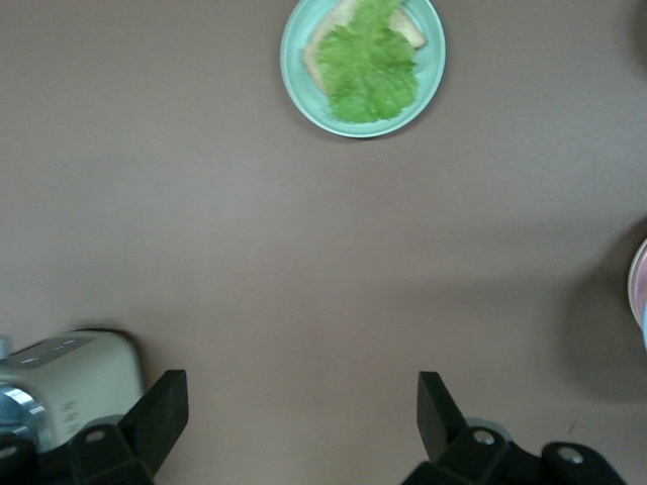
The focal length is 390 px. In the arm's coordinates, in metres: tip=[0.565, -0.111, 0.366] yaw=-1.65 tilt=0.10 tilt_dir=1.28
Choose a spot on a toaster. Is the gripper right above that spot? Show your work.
Toaster: pixel (75, 379)
Going straight down, the gripper lands at: (346, 274)
Error right in the image ≈ -0.316 m
Error up in the image ≈ -0.107 m
Image right, in the arm's axes = (cos(yaw), sin(yaw)) = (cos(-1.65), sin(-1.65)) = (-0.079, -0.997)
Image up, in the arm's axes = (-sin(yaw), cos(yaw)) = (0.997, -0.079)
Move = error right * image right + error up * image up = -0.316 * (-0.079, -0.997) + (-0.107) * (0.997, -0.079) = (-0.082, 0.324) m
Target = tip + move = (0.565, -0.111) + (-0.082, 0.324) = (0.483, 0.213) m
Length of the move = sqrt((-0.082)^2 + 0.324^2) = 0.334 m
Lined up (within 0.02 m)? 0.334 >= 0.02, so no
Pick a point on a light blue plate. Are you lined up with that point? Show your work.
Light blue plate: pixel (308, 98)
Going straight down, the gripper lands at: (346, 274)
Error right in the image ≈ -0.044 m
Error up in the image ≈ 0.231 m
Image right, in the arm's axes = (cos(yaw), sin(yaw)) = (cos(-1.65), sin(-1.65)) = (-0.079, -0.997)
Image up, in the arm's axes = (-sin(yaw), cos(yaw)) = (0.997, -0.079)
Move = error right * image right + error up * image up = -0.044 * (-0.079, -0.997) + 0.231 * (0.997, -0.079) = (0.234, 0.026) m
Target = tip + move = (0.565, -0.111) + (0.234, 0.026) = (0.799, -0.085) m
Length of the move = sqrt(0.234^2 + 0.026^2) = 0.235 m
Lined up (within 0.02 m)? 0.235 >= 0.02, so no
